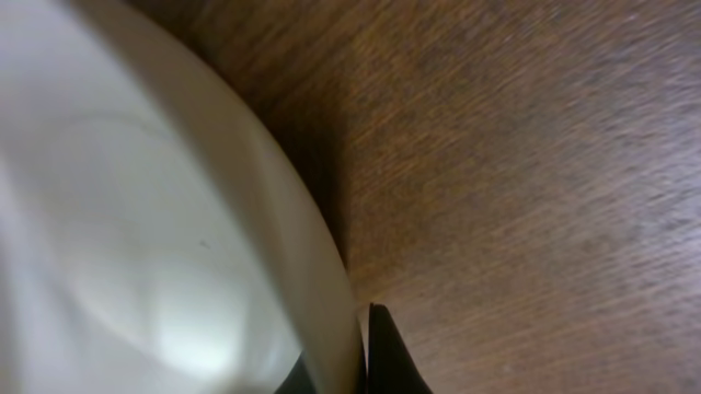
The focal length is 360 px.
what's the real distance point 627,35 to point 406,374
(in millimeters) 81 millimeters
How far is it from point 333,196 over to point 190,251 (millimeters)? 52 millimeters
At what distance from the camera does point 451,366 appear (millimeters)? 117 millimeters
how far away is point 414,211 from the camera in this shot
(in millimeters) 100 millimeters
